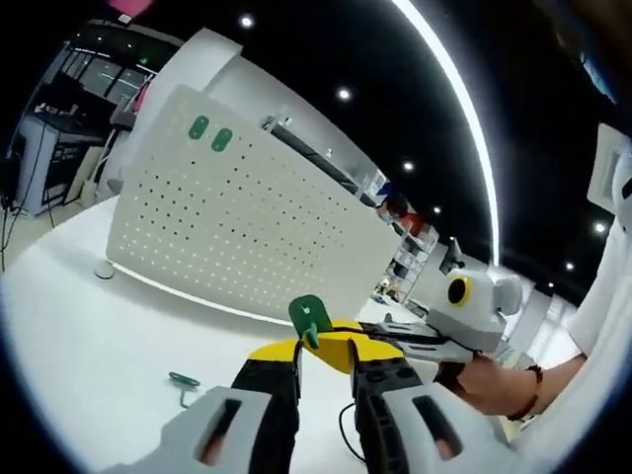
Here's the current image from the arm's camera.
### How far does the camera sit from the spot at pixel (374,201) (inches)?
124.0 inches.

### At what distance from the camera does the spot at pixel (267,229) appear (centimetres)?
41.1 centimetres.

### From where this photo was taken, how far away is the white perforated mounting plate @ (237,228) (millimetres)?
379 millimetres.

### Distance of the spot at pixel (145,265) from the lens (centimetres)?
29.8 centimetres.

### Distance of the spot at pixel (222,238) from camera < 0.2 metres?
No.

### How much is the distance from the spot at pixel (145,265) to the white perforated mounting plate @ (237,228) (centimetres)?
21.1 centimetres.

